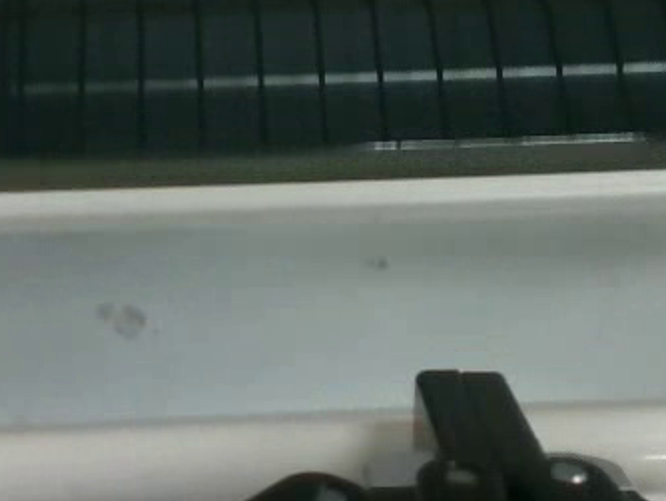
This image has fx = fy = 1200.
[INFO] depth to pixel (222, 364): 42 cm
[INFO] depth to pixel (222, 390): 42 cm
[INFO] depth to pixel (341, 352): 43 cm
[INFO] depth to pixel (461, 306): 43 cm
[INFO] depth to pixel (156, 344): 43 cm
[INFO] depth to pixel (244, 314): 43 cm
